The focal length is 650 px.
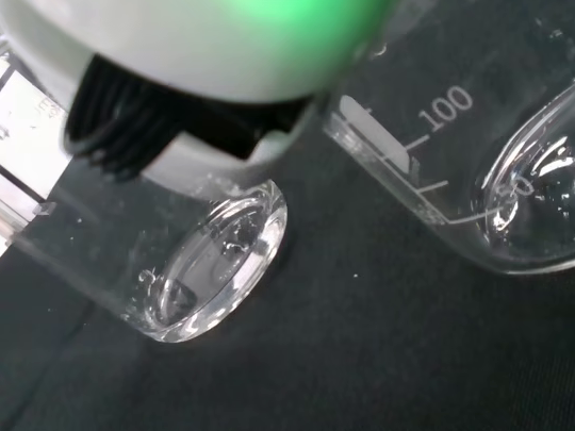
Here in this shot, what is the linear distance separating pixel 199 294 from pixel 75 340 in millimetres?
88

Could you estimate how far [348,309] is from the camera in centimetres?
15.5

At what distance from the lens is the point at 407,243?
0.513 ft

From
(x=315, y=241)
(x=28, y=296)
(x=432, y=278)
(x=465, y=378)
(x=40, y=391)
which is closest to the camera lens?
(x=465, y=378)

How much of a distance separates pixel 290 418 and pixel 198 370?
0.047 meters

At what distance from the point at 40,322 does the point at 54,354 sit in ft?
0.148

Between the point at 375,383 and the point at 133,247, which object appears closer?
the point at 375,383

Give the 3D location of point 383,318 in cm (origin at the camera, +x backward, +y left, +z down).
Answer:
(-14.5, -2.1, 2.3)

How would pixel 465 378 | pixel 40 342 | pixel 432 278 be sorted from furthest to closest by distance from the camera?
pixel 40 342 > pixel 432 278 > pixel 465 378

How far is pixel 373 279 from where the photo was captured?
15.6cm

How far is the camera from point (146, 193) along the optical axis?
22.0 centimetres

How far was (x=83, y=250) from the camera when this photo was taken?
205 millimetres

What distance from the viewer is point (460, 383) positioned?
11.8 cm

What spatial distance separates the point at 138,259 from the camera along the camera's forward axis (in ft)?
0.718

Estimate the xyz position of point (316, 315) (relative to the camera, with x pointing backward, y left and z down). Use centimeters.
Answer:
(-16.3, -0.7, 2.5)

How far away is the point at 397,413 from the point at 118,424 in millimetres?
104

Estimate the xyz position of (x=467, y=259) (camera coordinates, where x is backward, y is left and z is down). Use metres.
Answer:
(-0.138, -0.039, 0.009)

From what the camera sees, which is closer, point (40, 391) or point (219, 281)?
point (219, 281)

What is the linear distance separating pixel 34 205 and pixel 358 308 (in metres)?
0.100

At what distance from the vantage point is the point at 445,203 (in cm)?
14.6

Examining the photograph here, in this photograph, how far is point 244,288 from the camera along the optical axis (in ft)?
0.637

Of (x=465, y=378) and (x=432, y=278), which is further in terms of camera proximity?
(x=432, y=278)
